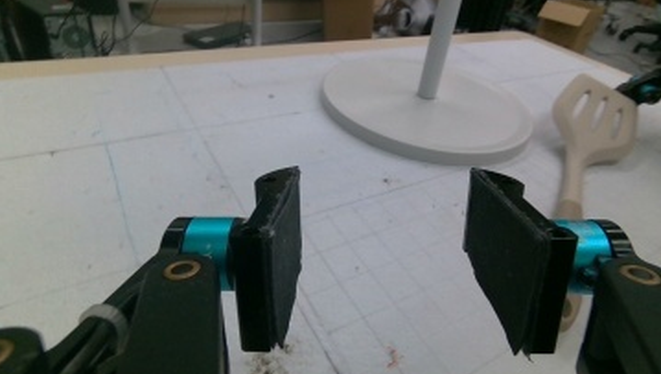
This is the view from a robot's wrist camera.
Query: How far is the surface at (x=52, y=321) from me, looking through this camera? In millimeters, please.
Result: 183 millimeters
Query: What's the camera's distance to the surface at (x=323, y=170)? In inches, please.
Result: 11.7 inches
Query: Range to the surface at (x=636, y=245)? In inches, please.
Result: 10.3 inches
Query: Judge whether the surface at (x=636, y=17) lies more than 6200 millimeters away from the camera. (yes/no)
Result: no
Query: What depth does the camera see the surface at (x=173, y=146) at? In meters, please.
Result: 0.301 meters
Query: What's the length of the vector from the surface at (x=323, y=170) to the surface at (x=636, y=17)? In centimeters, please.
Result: 416.3 centimeters
